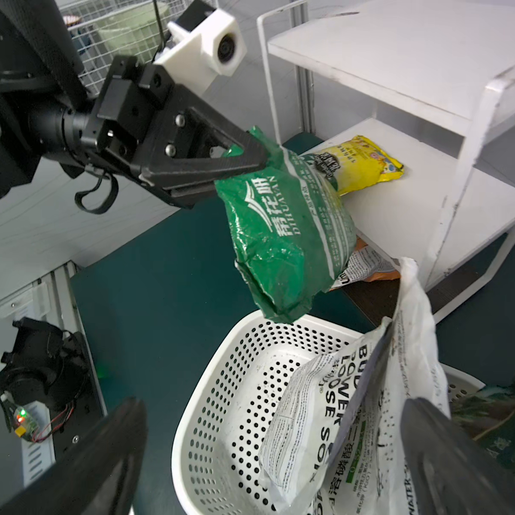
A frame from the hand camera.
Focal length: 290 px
As viewed by the camera, the gripper fingers sit, relative to the yellow bag @ (355, 165), on the left.
toward the green bag @ (289, 220), the camera-relative depth direction for the yellow bag @ (355, 165): closer
The sideways direction that takes the gripper toward the green bag @ (289, 220) is right.
Carrying the yellow bag @ (355, 165) to the perforated basket @ (264, 349) means a horizontal move to the left in the frame.
Camera depth of the green bag @ (289, 220) relative to the perforated basket @ (264, 349): closer.
The perforated basket @ (264, 349) is the target; the vertical direction the yellow bag @ (355, 165) needs to travel in the image is down.
Toward the green bag @ (289, 220), the perforated basket @ (264, 349) must move in the image in this vertical direction: up.
